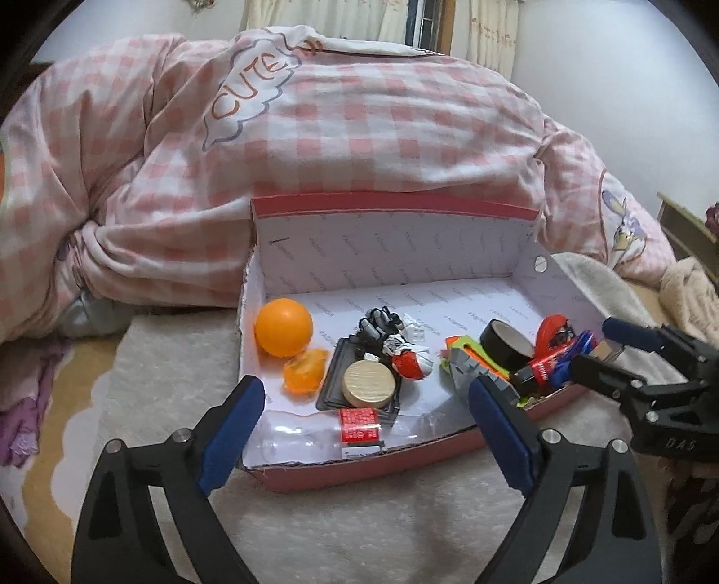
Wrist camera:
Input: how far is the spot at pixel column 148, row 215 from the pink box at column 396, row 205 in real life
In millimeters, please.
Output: 202 millimeters
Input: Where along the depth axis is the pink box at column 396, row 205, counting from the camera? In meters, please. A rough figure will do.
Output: 0.21 meters
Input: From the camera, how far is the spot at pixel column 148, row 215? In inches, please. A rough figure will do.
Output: 6 inches
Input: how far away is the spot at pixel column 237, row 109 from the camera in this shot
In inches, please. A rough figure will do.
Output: 6 inches
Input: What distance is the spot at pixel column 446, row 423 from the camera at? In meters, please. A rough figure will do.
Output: 0.16 meters
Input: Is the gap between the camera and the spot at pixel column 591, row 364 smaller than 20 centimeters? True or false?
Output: true
